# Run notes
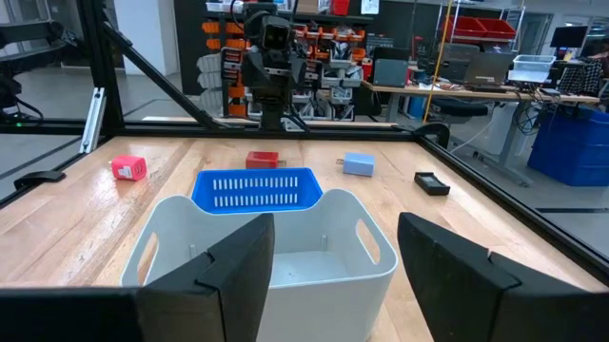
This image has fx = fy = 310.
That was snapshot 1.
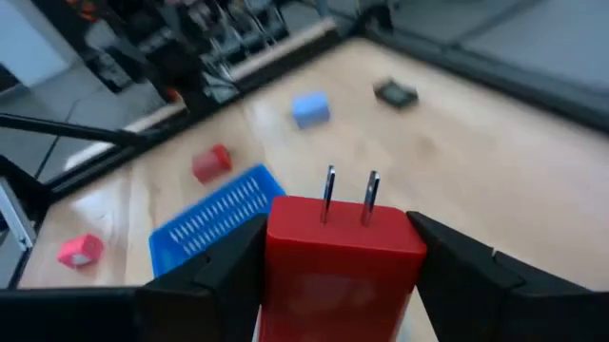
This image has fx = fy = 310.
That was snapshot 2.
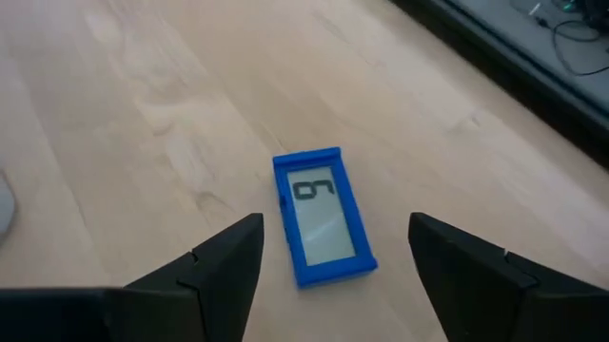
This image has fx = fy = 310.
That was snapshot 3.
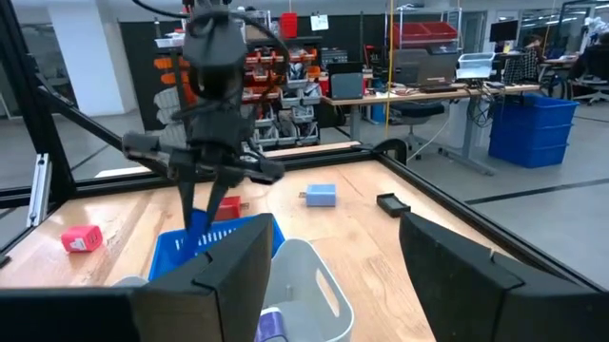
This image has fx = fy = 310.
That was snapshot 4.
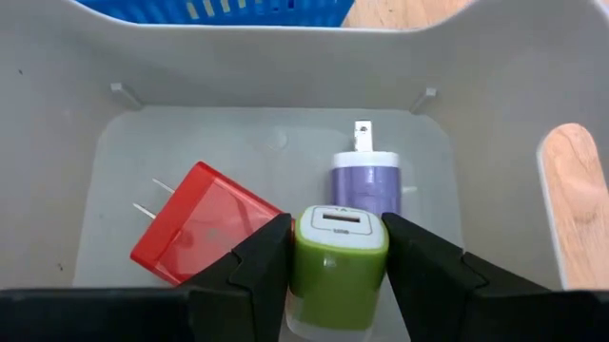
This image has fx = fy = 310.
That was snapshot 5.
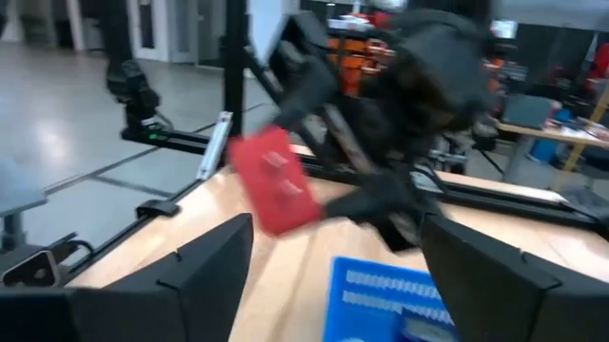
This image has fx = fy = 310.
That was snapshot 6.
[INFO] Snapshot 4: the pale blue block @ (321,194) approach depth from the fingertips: 0.41 meters
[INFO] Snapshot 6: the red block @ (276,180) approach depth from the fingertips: 0.04 meters
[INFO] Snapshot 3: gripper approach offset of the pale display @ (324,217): 0.03 meters
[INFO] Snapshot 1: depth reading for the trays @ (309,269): 0.32 meters
